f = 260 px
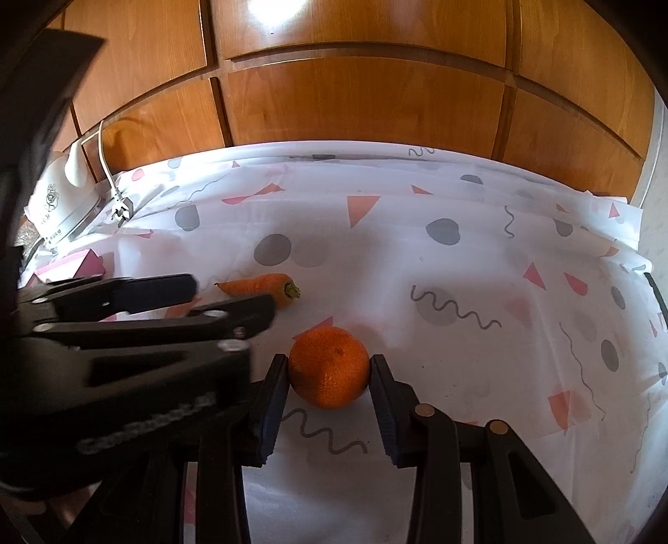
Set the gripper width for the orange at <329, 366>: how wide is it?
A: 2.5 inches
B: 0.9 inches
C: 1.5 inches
C: 1.5 inches
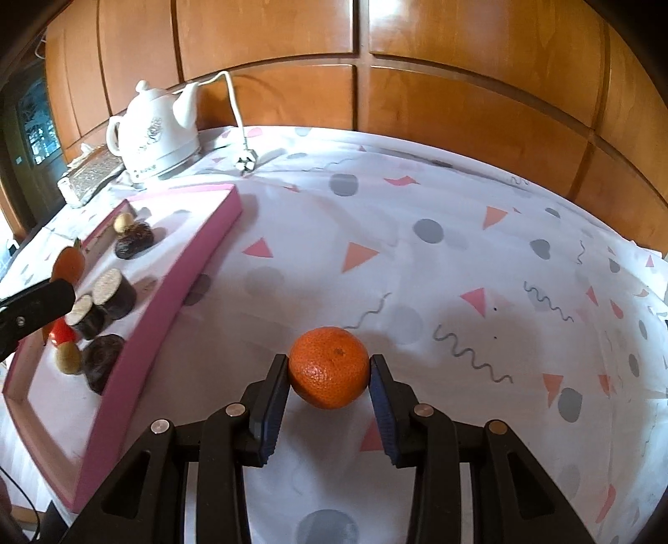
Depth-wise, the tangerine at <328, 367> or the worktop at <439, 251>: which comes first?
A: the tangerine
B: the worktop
A: the tangerine
